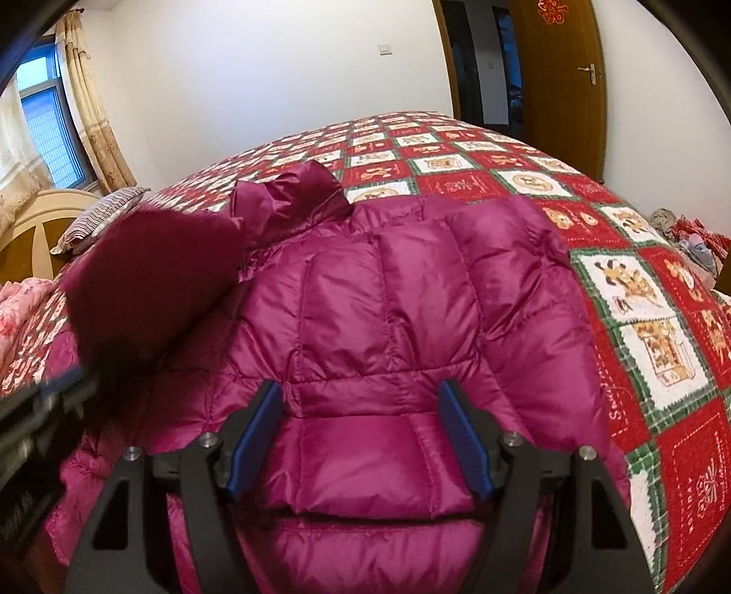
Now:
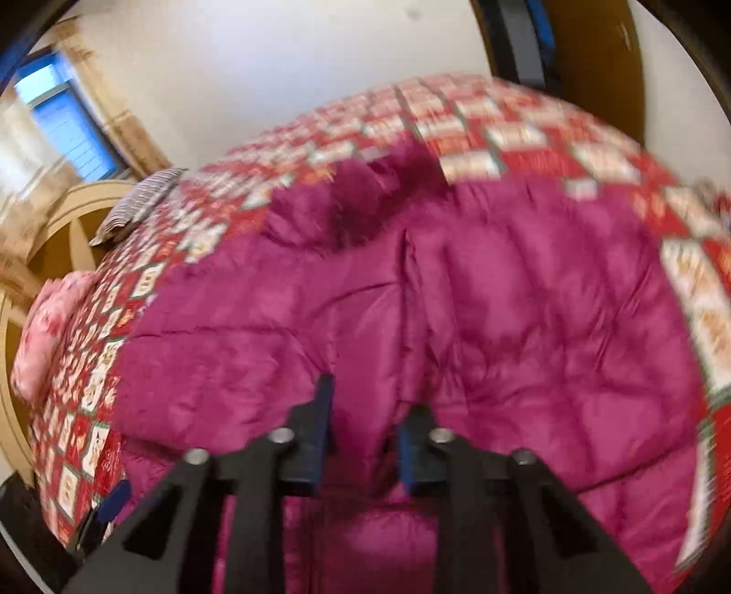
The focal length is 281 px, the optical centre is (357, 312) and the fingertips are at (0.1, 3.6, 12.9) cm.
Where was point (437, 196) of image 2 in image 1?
[336, 219]
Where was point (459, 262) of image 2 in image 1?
[316, 279]
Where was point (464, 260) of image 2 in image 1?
[322, 277]
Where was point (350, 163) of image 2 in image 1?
[249, 185]
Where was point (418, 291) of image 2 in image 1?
[273, 304]
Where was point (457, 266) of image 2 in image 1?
[313, 283]
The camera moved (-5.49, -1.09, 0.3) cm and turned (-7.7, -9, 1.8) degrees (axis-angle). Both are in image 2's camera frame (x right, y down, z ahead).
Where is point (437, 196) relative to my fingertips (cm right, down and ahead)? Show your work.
Match in image 1: (336, 219)
Lens distortion: too large to triangulate
Depth by eye ≈ 20.8 cm
Right of the camera ≈ 6.5 cm
Down from the camera ≈ -9.4 cm
From the fingertips = (right, down, depth) − fingertips = (6.5, -9.4, 20.8) − (0.1, 3.6, 12.9) = (6.4, -13.0, 7.9) cm
Between the fingers? no
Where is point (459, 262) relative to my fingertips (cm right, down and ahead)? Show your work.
Match in image 1: (316, 279)
Lens distortion: small
Without the rotation = (316, 279) rotated by (7.7, 9, -1.8) degrees = (358, 241)
Disparity in x = 358 − 459 = -101 px
Pixels from centre = 358 − 357 = 1 px
Depth = (focal length × move right − pixels from centre × move ahead) / disparity = (281 × (-5.49) − 1 × 0.3) / (-101) = (-1542.69 − 0.3) / (-101) = -1542.99 / (-101) = 15.3 cm
Right of the camera ≈ 5.8 cm
Down from the camera ≈ -2.9 cm
From the fingertips = (right, down, depth) − fingertips = (5.8, -2.9, 15.3) − (0.1, 3.6, 12.9) = (5.7, -6.5, 2.4) cm
Between the fingers? no
